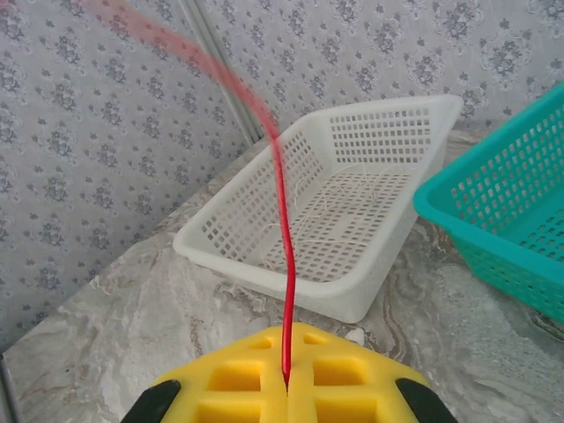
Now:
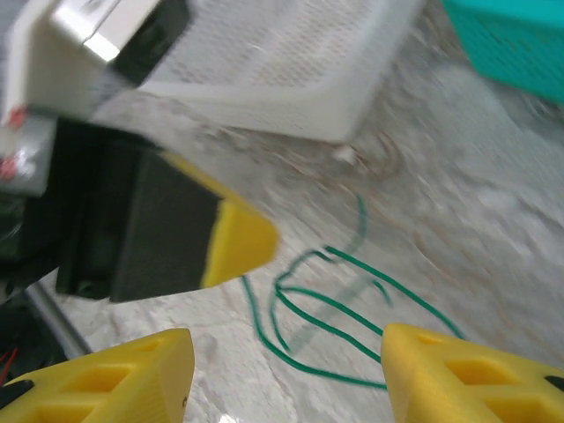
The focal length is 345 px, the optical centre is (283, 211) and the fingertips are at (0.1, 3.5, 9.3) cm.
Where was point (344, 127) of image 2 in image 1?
[357, 311]
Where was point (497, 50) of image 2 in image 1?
[490, 266]
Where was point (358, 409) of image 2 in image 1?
out of view
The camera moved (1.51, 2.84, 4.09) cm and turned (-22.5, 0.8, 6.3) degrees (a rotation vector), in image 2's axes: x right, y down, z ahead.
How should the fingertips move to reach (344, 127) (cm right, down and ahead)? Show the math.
Match in image 1: (357, 311)
Lens distortion: small
Corrected for the turn = (357, 311) rotated by (22.5, -0.8, -6.3) degrees = (353, 165)
Shift in y = 165 - 127 = 38 px
Pixels from centre = 165 - 211 = -46 px
Depth = (focal length * move down - pixels from centre * move ahead) / shift = (345 * 2.84 - (-46) * 4.09) / 38 = (979.8 - (-188.14)) / 38 = 1167.94 / 38 = 30.7 cm
Right of the camera = (x - centre x) * depth / focal length = (344 - 283) * 30.7 / 345 = 5.4 cm
Down from the camera = (y - centre y) * depth / focal length = (127 - 211) * 30.7 / 345 = -7.5 cm
From the fingertips = (right, down, depth) - fingertips = (5.4, -7.5, 30.7) - (0.1, 3.5, 9.3) = (5.3, -11.0, 21.4) cm
If I closed now, would that point be between the fingertips? no
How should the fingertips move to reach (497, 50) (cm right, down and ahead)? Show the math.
Match in image 1: (490, 266)
Lens distortion: small
Corrected for the turn = (490, 266) rotated by (22.5, -0.8, -6.3) degrees = (486, 105)
Shift in y = 105 - 50 = 55 px
Pixels from centre = 105 - 211 = -106 px
Depth = (focal length * move down - pixels from centre * move ahead) / shift = (345 * 2.84 - (-106) * 4.09) / 55 = (979.8 - (-433.54)) / 55 = 1413.34 / 55 = 25.7 cm
Right of the camera: about 16.2 cm
Down from the camera: about -12.1 cm
From the fingertips = (right, down, depth) - fingertips = (16.2, -12.1, 25.7) - (0.1, 3.5, 9.3) = (16.1, -15.6, 16.4) cm
If I closed now, would that point be between the fingertips? no
